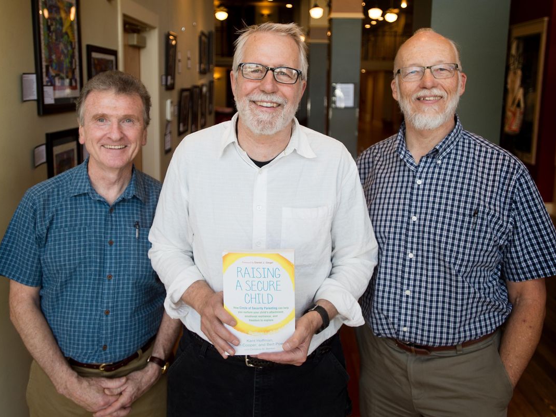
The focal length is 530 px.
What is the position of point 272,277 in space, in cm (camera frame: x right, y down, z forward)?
(-1, 18, 136)

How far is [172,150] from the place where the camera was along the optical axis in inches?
234

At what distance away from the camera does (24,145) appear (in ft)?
7.42

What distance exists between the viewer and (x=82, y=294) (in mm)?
1719

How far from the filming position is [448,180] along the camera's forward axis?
5.92 feet

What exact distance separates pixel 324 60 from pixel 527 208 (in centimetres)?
1317

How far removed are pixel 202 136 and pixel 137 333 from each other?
2.31ft

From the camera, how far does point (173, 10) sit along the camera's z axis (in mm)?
5771

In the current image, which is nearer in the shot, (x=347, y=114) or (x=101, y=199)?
(x=101, y=199)

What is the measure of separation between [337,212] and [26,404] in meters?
1.68

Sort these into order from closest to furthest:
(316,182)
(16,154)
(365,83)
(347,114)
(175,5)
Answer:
(316,182), (16,154), (175,5), (347,114), (365,83)

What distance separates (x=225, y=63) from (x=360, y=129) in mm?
8597

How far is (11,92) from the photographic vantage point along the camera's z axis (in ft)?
6.99

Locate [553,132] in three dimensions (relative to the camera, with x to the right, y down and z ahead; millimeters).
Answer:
(4079, -1132, 7806)

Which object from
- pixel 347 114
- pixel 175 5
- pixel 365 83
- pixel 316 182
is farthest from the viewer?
pixel 365 83

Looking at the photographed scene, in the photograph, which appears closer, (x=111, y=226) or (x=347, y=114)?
(x=111, y=226)

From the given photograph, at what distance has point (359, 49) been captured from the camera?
667cm

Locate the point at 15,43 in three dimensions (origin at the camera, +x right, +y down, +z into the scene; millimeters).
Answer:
(-1065, -669, 2154)

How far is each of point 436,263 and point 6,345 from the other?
67.3 inches

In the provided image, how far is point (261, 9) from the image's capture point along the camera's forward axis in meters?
20.6

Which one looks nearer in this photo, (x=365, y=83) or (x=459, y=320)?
(x=459, y=320)

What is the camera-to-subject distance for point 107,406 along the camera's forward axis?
1719 millimetres

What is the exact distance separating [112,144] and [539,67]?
781 centimetres
